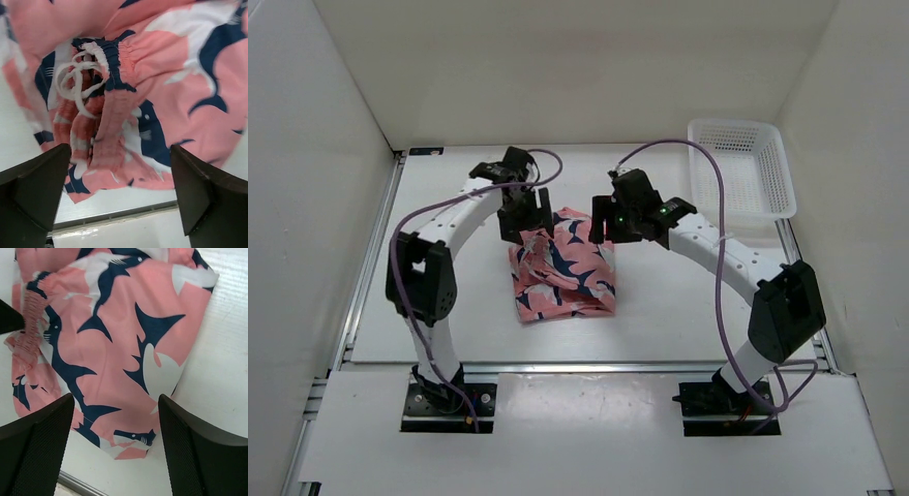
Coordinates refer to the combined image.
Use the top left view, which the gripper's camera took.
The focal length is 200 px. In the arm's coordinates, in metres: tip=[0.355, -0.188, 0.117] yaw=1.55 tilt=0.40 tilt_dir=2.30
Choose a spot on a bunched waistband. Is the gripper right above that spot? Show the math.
Bunched waistband: pixel (119, 57)
Where the gripper would land: (109, 124)
Error right in the image: about 0.014 m
Error up in the image: about 0.053 m
Image right, in the arm's axes = (cos(yaw), sin(yaw)) = (cos(1.55), sin(1.55)) = (0.021, 1.000)
Image up, in the arm's axes = (-sin(yaw), cos(yaw)) = (-1.000, 0.021)
Move = error right * image right + error up * image up = 0.014 * (0.021, 1.000) + 0.053 * (-1.000, 0.021) = (-0.053, 0.015) m
New position = tip + move = (0.355, -0.188) + (-0.053, 0.015) = (0.302, -0.173) m
Length of the move = sqrt((-0.053)^2 + 0.015^2) = 0.055 m
Lined up (within 0.02 m)? 0.055 >= 0.02, so no
